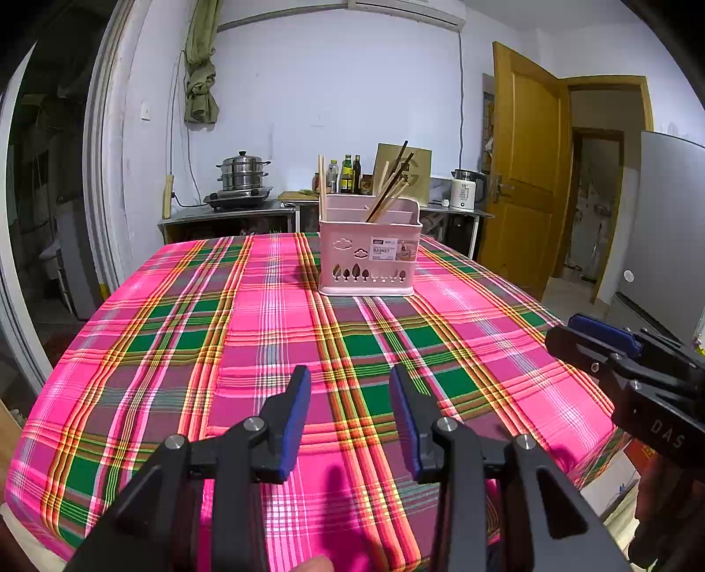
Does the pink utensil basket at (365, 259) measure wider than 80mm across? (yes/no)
yes
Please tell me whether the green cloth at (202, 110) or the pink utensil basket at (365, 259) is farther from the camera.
The farther one is the green cloth.
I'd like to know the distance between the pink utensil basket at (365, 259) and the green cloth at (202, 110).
They're about 162.1cm apart.
